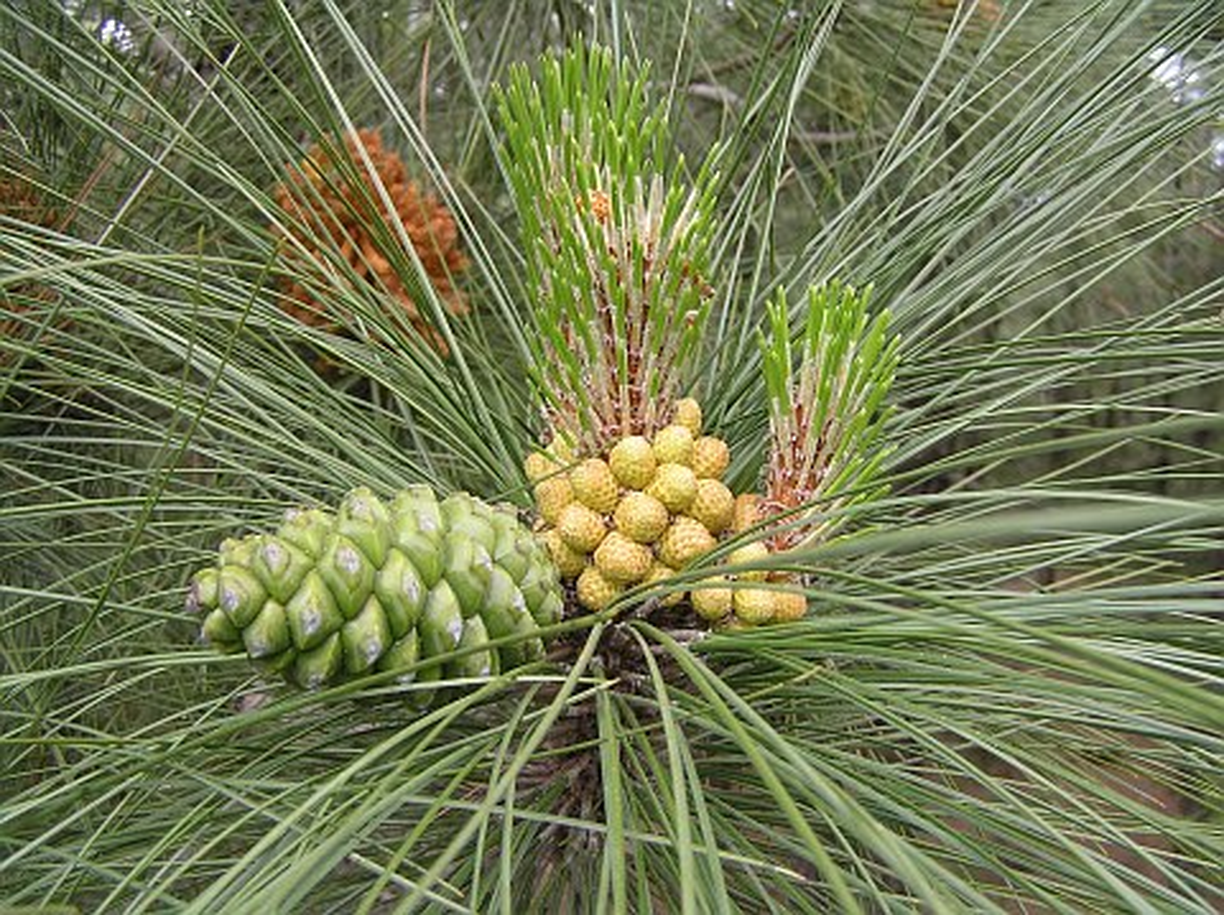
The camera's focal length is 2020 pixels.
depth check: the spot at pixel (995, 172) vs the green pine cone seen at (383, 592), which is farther spot at pixel (995, 172)
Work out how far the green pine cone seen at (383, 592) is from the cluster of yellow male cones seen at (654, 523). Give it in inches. 3.5
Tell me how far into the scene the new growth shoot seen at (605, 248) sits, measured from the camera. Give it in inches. 22.2
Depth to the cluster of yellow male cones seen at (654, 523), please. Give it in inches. 22.4
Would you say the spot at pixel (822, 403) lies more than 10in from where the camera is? Yes.
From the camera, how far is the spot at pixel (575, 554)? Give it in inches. 22.9
